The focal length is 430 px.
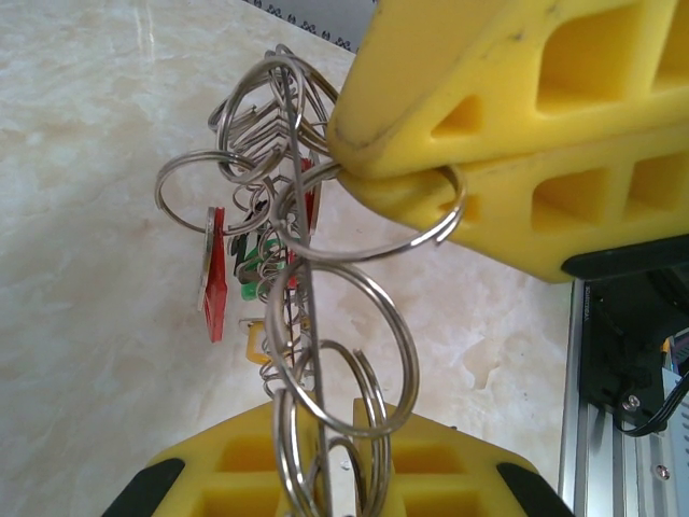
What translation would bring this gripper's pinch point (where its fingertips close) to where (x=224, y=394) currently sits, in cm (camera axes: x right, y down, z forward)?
(-7.4, 5.2, 18.1)

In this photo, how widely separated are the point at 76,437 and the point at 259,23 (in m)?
0.52

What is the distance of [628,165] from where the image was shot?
55 millimetres

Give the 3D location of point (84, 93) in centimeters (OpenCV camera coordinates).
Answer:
(-24.2, -16.1, 40.0)

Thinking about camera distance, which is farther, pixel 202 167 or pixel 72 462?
pixel 202 167

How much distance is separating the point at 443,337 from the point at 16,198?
34.8 centimetres

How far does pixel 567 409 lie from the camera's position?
0.33 meters

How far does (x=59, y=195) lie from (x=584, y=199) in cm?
37.2

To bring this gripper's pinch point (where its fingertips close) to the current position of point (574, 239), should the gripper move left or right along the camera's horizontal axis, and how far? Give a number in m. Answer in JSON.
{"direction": "right", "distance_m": 0.035}

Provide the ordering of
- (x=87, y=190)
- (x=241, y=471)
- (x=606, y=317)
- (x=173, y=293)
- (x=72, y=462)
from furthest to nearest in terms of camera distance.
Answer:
(x=606, y=317)
(x=87, y=190)
(x=173, y=293)
(x=72, y=462)
(x=241, y=471)

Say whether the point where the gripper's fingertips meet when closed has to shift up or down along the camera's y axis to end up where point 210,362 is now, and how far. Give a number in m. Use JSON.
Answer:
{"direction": "down", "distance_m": 0.033}

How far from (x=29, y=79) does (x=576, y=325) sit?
1.827 feet

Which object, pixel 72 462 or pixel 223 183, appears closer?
pixel 72 462

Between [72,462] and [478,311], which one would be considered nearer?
[72,462]

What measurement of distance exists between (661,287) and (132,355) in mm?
401

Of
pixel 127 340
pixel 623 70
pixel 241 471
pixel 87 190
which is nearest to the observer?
pixel 623 70

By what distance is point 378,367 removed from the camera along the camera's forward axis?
31.2 centimetres

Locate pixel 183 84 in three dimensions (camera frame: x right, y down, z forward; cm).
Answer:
(-16.2, -18.7, 44.2)

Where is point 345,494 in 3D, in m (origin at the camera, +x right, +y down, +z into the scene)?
(0.001, 0.039, 0.070)

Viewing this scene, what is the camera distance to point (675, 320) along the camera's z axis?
338 mm

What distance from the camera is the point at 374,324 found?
33.2cm

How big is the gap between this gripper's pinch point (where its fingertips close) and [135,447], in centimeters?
20.7

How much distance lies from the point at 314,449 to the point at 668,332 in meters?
0.40

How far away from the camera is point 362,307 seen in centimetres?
33.9

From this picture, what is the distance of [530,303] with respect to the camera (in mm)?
386

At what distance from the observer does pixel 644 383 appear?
0.34 m

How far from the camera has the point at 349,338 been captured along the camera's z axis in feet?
1.05
